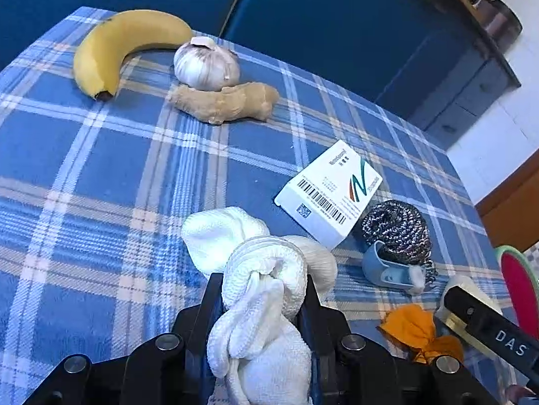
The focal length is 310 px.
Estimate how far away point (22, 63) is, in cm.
17.1
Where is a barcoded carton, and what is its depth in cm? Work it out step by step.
Pixel: (330, 193)
Opposite edges: (304, 168), (360, 217)
Apparent size = sqrt((360 - 304)^2 + (217 - 168)^2) = 74 px
True size ≈ 4.9 cm
Depth = focal length * true size / apparent size = 310 * 4.9 / 74 = 20.5 cm
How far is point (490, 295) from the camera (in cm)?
25.9
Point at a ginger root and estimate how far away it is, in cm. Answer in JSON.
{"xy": [246, 100], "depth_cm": 22.4}
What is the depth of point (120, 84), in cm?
20.4
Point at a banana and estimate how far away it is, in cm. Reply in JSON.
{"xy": [126, 32], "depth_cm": 20.2}
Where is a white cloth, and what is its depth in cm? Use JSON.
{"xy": [255, 347], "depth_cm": 7.8}
